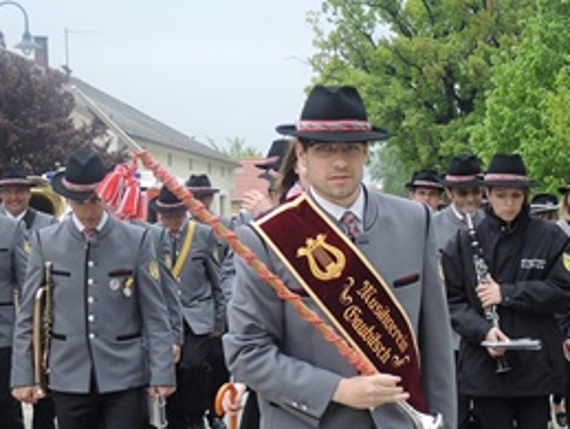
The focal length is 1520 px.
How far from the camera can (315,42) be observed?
228ft

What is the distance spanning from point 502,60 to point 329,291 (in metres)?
57.0

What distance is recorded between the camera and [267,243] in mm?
4366

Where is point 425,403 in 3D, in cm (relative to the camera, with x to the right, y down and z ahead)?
(43, 57, 456)

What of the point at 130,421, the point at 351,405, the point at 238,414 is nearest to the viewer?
the point at 351,405

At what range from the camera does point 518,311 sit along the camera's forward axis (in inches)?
317

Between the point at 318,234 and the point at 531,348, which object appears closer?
the point at 318,234

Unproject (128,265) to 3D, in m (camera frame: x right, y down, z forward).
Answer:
(-0.79, 0.26, 7.77)

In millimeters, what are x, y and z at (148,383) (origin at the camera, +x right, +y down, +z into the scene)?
(-676, 840, 7554)

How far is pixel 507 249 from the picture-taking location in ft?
26.7

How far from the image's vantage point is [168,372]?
24.9 feet

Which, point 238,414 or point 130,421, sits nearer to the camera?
point 238,414

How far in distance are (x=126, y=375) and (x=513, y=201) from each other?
2.22 m

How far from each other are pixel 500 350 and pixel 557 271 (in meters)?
0.72

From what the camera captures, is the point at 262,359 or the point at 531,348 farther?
the point at 531,348

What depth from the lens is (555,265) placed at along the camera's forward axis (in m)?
8.10

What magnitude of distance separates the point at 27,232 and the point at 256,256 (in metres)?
7.82

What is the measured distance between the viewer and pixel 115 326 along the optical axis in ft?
24.6

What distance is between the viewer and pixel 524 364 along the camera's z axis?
766 cm

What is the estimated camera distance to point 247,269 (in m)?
4.47

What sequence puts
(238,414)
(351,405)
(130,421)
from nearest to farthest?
(351,405)
(238,414)
(130,421)

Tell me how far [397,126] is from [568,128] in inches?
915

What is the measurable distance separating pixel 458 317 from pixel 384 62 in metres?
59.5
